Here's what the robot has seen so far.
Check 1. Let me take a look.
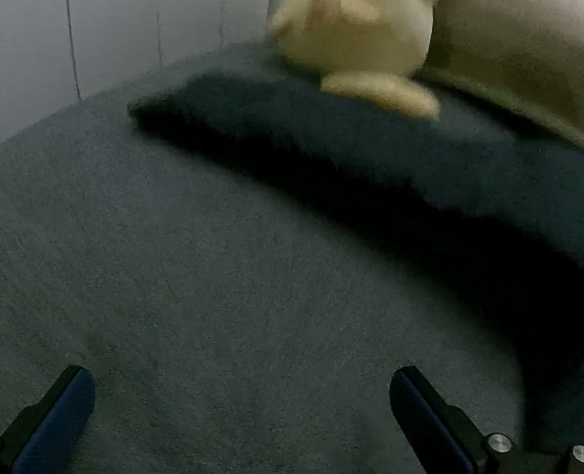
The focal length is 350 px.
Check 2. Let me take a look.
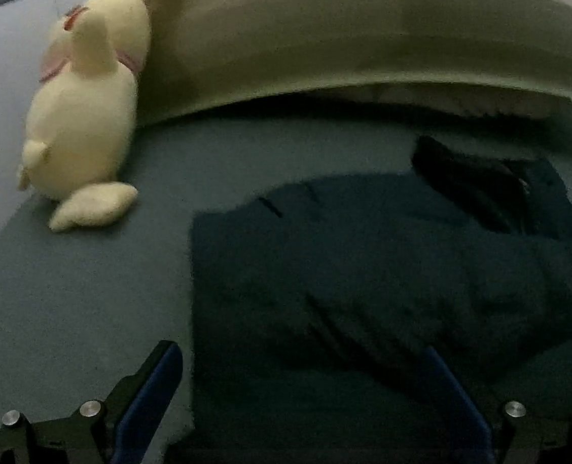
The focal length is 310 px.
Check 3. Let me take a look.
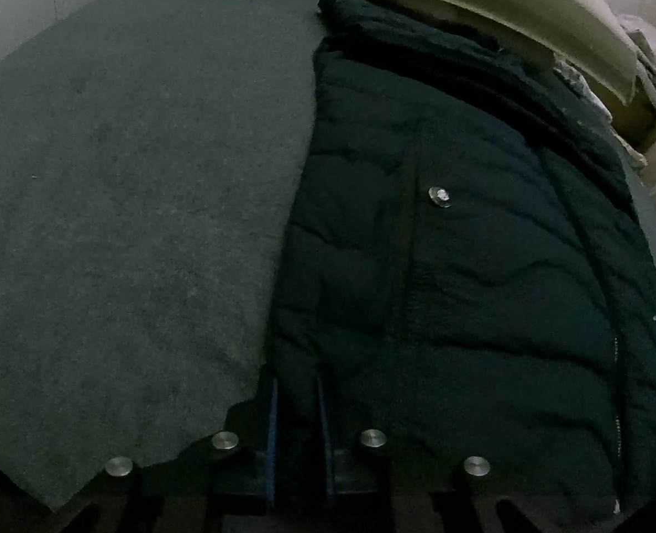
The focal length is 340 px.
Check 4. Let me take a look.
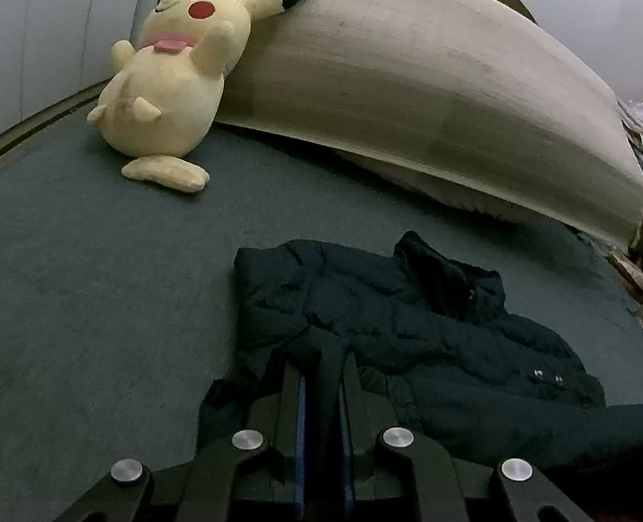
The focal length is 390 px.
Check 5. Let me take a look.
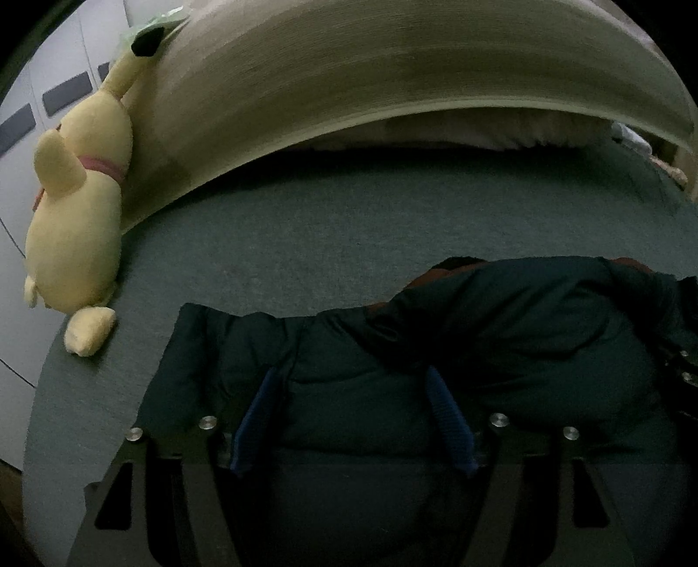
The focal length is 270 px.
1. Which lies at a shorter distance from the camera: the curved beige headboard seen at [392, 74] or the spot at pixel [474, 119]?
Looks like the curved beige headboard seen at [392, 74].
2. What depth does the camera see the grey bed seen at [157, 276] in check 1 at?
Maybe 14.7 cm.
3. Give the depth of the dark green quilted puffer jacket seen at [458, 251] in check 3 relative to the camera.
The camera is 17.4 cm from the dark green quilted puffer jacket seen at [458, 251] in check 3.
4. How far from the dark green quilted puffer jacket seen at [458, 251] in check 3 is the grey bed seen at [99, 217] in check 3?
Roughly 18.7 cm in a straight line.
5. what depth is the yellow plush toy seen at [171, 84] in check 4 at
44.8 cm, roughly.
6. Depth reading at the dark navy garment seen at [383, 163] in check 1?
18.4 cm or so.
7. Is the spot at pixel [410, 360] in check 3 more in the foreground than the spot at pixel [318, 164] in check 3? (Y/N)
Y.
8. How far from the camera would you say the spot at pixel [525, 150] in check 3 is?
Close to 27.1 cm.
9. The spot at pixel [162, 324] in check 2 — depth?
20.8 cm.
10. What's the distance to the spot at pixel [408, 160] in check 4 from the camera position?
I'd estimate 67.9 cm.
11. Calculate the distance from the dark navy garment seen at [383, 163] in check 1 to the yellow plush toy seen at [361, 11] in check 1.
Around 22.3 cm, point to point.
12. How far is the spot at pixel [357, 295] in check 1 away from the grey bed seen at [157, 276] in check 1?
About 9.4 cm, straight-line.
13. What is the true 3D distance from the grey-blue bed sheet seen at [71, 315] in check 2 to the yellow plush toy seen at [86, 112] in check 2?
My estimate is 21.1 cm.
